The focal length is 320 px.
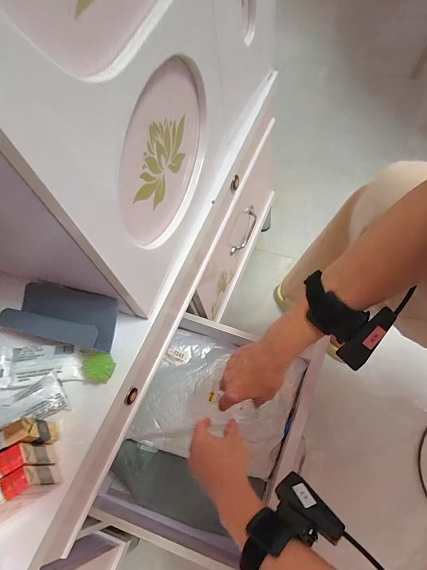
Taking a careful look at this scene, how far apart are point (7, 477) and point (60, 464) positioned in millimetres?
59

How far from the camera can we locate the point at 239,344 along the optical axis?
1.978 feet

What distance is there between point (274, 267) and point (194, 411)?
1.700 feet

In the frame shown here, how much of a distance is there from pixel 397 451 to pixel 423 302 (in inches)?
17.75

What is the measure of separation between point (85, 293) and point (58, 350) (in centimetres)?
7.3

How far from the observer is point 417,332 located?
39.1 centimetres

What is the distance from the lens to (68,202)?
464 millimetres

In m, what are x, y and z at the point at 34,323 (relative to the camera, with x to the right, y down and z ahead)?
(-0.205, 0.053, 0.397)

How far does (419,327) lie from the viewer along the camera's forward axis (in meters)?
0.381

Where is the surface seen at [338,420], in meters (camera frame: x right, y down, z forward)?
(0.283, 0.309, 0.648)

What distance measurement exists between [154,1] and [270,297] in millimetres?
586

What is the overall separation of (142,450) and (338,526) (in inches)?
15.04

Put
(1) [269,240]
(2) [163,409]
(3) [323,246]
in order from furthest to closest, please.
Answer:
(1) [269,240]
(2) [163,409]
(3) [323,246]

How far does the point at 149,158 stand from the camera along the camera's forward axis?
1.239ft

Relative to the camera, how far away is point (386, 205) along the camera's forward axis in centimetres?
34.4

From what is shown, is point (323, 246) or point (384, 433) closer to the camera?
point (323, 246)

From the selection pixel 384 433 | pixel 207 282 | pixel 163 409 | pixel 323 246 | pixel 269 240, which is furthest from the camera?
pixel 269 240

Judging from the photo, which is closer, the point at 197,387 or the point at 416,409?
the point at 197,387

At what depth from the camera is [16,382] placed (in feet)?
1.256

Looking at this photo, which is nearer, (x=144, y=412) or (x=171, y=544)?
(x=171, y=544)

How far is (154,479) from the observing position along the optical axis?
1.654 feet

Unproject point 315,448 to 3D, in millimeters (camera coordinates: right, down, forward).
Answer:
(222, 356, 616)

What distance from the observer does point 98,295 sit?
1.324 feet
